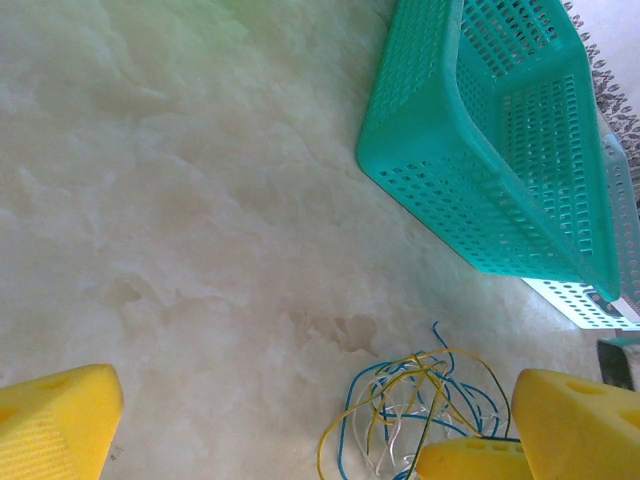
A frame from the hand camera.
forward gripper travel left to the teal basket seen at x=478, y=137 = 14.3 cm
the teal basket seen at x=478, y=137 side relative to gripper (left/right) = right
